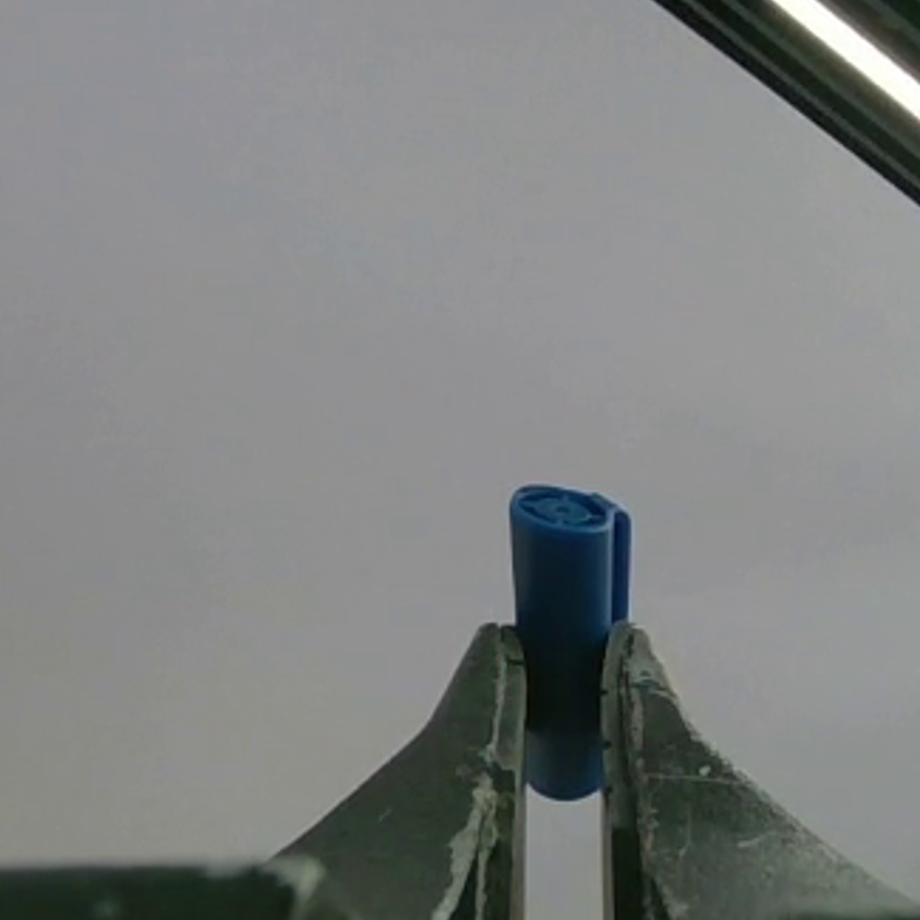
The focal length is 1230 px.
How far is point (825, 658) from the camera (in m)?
0.871
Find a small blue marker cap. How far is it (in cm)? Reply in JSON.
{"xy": [567, 522], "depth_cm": 14.1}
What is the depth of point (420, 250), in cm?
83.6
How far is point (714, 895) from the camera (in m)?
0.081
